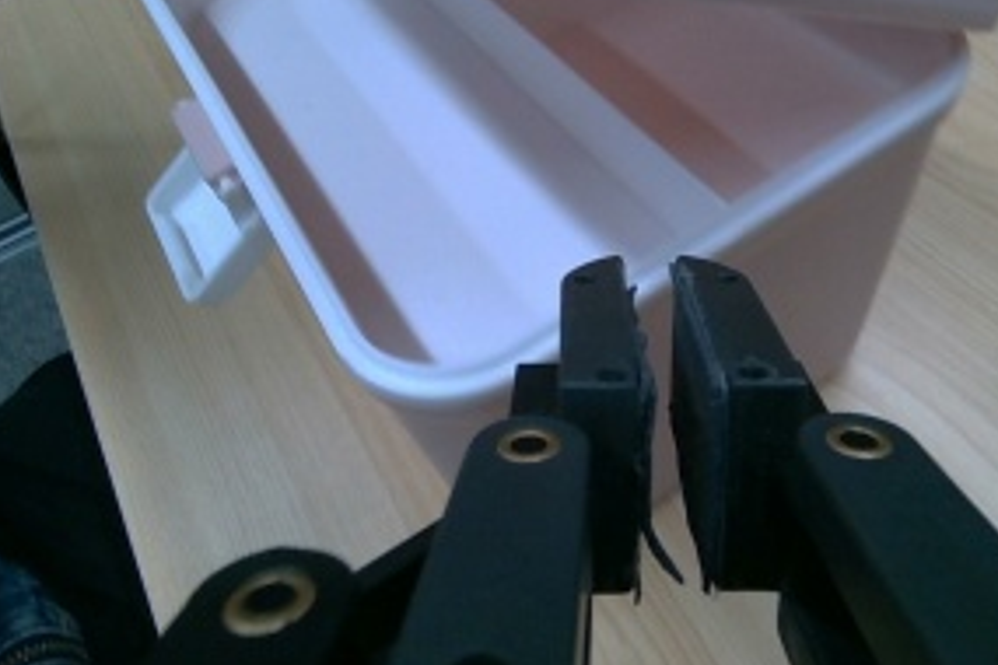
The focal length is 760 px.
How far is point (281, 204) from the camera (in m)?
0.165
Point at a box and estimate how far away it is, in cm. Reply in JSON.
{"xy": [488, 127], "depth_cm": 21.3}
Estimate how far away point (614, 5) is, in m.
0.236
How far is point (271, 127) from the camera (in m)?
0.223
